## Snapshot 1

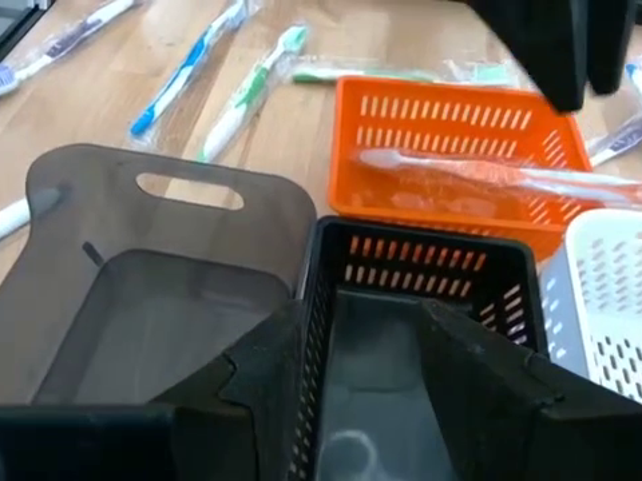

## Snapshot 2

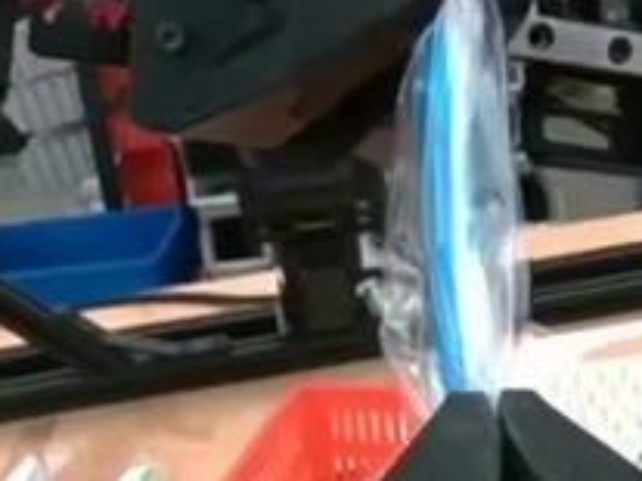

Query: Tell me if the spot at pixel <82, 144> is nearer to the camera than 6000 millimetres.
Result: Yes
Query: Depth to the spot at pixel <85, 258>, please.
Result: 2466 millimetres
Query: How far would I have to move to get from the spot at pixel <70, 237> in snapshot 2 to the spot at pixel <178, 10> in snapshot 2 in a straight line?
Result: 2370 millimetres
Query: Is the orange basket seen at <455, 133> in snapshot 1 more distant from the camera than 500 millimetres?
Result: No
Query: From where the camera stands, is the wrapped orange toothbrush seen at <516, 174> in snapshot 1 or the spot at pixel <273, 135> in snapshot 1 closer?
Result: The wrapped orange toothbrush seen at <516, 174> in snapshot 1
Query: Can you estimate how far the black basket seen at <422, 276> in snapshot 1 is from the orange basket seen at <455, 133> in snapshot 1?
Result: 119 millimetres
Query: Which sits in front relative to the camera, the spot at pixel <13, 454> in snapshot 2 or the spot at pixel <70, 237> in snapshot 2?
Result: The spot at pixel <13, 454> in snapshot 2
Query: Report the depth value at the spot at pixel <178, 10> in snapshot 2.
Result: 185 millimetres
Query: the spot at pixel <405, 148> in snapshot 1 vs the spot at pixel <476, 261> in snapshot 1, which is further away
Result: The spot at pixel <405, 148> in snapshot 1
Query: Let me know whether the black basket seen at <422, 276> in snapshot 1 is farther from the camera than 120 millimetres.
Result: Yes
